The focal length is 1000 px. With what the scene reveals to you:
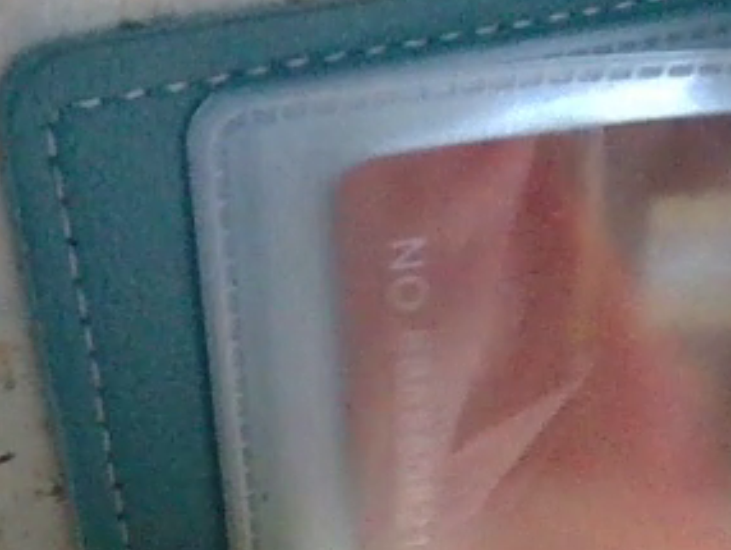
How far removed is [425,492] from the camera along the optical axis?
0.087m

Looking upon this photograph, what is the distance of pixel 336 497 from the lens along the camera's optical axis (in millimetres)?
83

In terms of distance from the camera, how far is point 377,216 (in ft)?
0.252

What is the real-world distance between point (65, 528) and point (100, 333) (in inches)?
0.70

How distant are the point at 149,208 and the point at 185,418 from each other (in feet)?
0.057

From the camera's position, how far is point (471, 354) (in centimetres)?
8.4

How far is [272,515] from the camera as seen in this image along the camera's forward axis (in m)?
0.082

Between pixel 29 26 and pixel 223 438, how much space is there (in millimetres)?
35

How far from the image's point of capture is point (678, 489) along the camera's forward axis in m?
0.098

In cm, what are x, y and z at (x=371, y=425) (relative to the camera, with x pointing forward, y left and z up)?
(8.2, 0.0, -1.2)

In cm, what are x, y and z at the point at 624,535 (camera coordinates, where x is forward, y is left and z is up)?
(9.7, -2.4, -2.5)

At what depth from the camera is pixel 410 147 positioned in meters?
0.076

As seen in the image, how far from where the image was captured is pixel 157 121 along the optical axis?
0.068 m

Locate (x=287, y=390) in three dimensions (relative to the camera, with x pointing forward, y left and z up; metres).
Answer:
(0.079, 0.006, -0.009)

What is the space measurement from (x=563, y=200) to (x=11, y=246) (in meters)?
0.043

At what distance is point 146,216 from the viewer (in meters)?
0.070

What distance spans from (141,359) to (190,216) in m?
0.012
